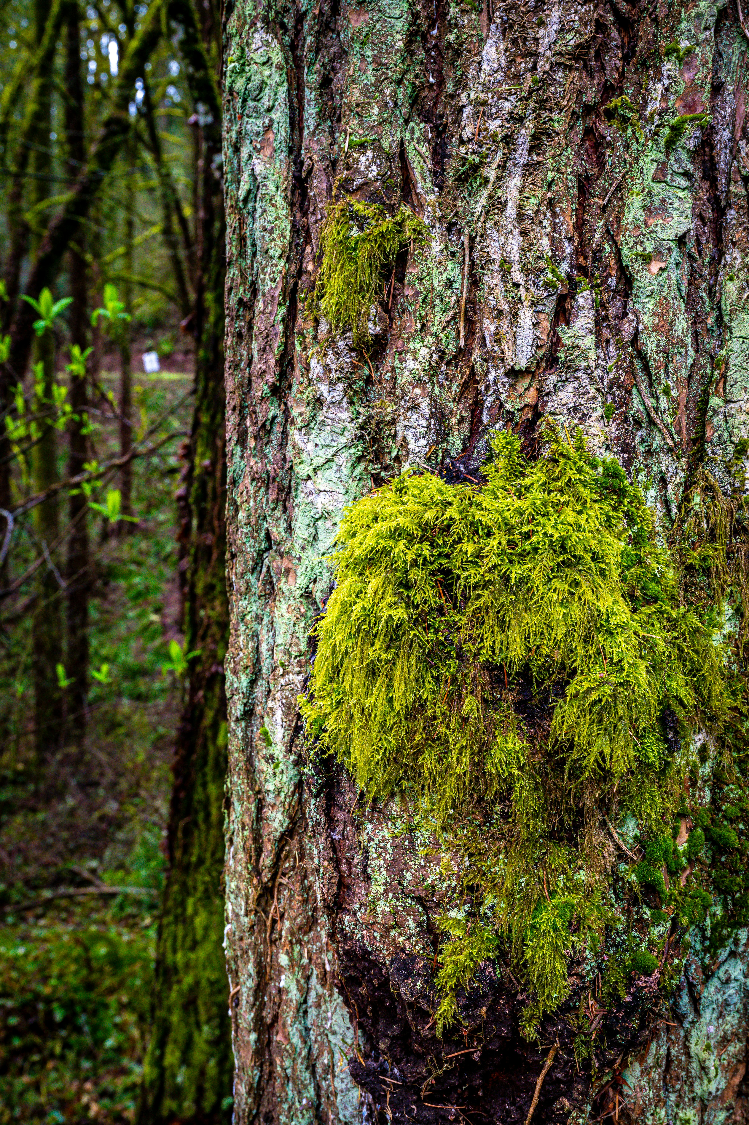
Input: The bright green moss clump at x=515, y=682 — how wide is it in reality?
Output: ~10.4 in
